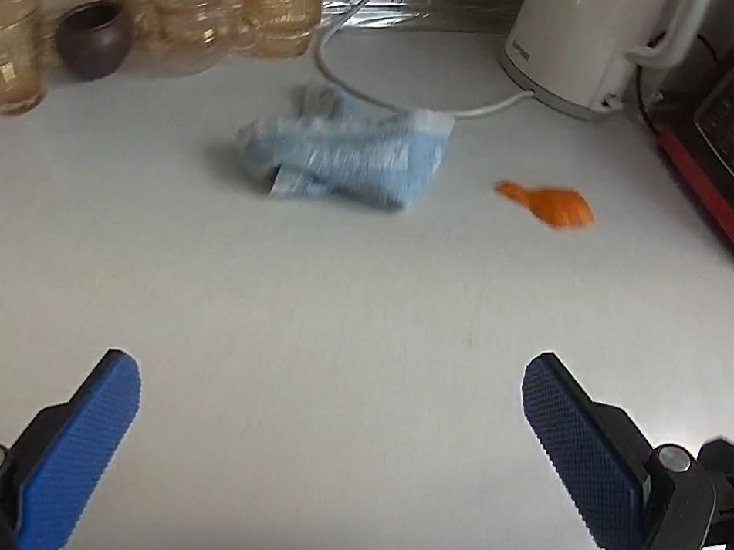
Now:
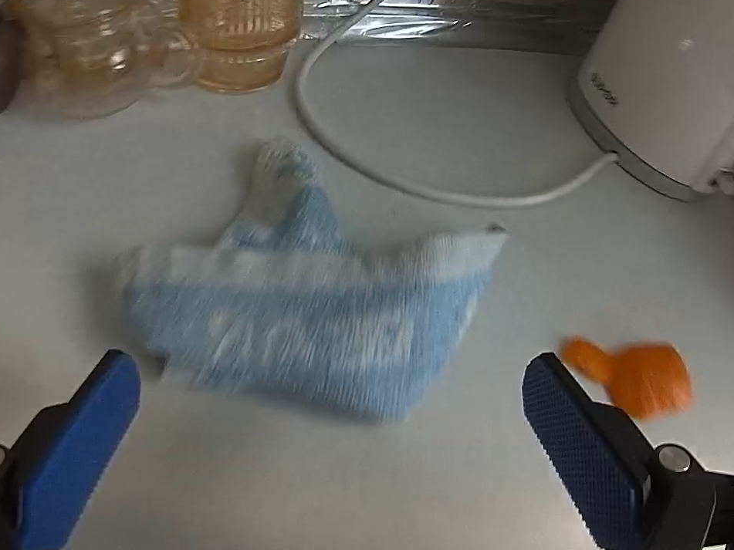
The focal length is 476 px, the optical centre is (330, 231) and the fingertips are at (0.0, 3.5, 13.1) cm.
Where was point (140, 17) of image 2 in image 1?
[221, 10]
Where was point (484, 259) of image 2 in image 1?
[443, 127]
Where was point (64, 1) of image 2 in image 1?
out of view
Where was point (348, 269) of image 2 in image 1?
[370, 126]
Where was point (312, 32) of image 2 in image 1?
[323, 22]
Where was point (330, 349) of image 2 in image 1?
[367, 157]
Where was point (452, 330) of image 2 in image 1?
[429, 162]
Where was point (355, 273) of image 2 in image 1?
[374, 127]
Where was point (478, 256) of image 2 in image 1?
[439, 123]
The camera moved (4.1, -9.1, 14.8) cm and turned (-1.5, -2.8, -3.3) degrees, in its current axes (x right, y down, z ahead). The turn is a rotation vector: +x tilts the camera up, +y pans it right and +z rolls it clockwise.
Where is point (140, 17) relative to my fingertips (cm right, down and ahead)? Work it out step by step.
Same point in image 1: (221, 10)
Lens distortion: too large to triangulate
Depth ≈ 23.5 cm
Right of the camera ≈ -10.7 cm
Down from the camera ≈ -12.2 cm
From the fingertips = (right, down, depth) − fingertips = (-10.7, -12.2, 23.5) − (0.0, 3.5, 13.1) = (-10.7, -15.7, 10.4) cm
Would the fingertips close on that exact spot? no
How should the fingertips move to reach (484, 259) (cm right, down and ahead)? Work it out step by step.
Same point in image 1: (443, 127)
Lens distortion: small
With the camera's turn undone = (443, 127) rotated by (1.5, 2.8, 3.3) degrees = (475, 120)
Shift in y = 120 − 259 = -139 px
Pixels from centre = 120 − 231 = -111 px
Depth = (focal length × move down − pixels from centre × move ahead) / shift = (476 × (-9.1) − (-111) × 14.8) / (-139) = (-4331.6 − (-1642.8)) / (-139) = -2688.8 / (-139) = 19.3 cm
Right of the camera ≈ 6.5 cm
Down from the camera ≈ 1.2 cm
From the fingertips = (right, down, depth) − fingertips = (6.5, 1.2, 19.3) − (0.0, 3.5, 13.1) = (6.5, -2.3, 6.2) cm
Would the fingertips close on that exact spot? no
